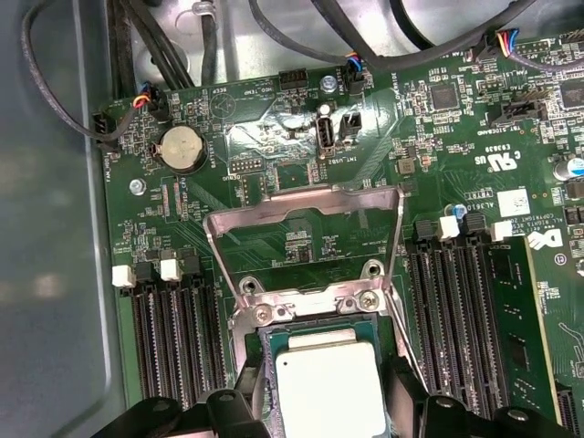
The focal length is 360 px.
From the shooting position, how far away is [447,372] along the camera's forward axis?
0.154 m

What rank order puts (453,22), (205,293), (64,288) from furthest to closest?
1. (453,22)
2. (205,293)
3. (64,288)

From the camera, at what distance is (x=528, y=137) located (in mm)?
162

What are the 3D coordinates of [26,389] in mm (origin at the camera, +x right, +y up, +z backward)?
(-83, -51, -113)

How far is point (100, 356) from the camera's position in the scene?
152 millimetres

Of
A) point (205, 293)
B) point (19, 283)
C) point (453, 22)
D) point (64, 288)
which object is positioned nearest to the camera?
point (19, 283)

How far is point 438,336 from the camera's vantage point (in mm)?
155

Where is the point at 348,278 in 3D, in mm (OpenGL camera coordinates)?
(26, -23, -161)

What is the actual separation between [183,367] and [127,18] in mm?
177

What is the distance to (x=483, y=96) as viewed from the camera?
0.538ft

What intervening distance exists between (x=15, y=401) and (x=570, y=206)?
0.222 metres

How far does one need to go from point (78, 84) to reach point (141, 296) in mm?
100

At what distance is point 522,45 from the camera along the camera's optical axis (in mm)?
166

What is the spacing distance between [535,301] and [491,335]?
0.033 meters

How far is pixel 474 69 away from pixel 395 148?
52mm

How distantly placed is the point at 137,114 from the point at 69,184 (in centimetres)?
4.6

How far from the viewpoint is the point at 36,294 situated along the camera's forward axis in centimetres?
12.2

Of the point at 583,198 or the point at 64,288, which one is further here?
the point at 583,198

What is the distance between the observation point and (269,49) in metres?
0.185

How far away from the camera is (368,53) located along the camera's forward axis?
144mm

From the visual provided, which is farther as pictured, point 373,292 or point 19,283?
point 373,292

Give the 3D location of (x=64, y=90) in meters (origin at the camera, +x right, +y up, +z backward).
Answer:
(-0.096, 0.058, -0.152)

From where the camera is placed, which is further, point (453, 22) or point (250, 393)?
point (453, 22)
